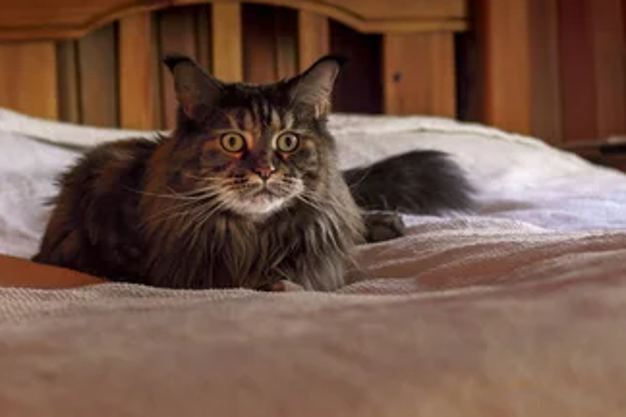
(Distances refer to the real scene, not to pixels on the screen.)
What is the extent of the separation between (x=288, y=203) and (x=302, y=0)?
150 centimetres

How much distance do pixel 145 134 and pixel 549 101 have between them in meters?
1.30

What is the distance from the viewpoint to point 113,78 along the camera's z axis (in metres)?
2.65

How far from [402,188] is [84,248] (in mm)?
586

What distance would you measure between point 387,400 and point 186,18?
2339 mm

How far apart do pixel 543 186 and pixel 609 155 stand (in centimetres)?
69

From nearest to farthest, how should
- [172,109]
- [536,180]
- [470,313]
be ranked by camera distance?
[470,313] → [536,180] → [172,109]

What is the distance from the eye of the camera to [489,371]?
49 centimetres

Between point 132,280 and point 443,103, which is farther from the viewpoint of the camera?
point 443,103

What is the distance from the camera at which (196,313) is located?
0.63m

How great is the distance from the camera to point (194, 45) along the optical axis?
2734 millimetres

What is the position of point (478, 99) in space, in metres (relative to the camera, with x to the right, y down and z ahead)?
(0.41, -0.27, 2.86)

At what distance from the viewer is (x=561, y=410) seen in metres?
0.48

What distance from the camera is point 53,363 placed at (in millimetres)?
511

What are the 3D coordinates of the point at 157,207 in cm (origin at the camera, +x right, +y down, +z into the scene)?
(-18, 0, 131)

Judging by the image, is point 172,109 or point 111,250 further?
point 172,109

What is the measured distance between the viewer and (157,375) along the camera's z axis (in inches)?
19.4

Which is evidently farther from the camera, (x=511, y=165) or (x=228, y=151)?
(x=511, y=165)

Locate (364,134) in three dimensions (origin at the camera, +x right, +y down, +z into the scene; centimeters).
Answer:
(10, -15, 234)

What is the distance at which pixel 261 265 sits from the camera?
128 cm

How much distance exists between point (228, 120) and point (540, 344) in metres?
0.81

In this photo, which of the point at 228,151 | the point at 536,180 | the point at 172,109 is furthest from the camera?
the point at 172,109

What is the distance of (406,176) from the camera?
1822 millimetres
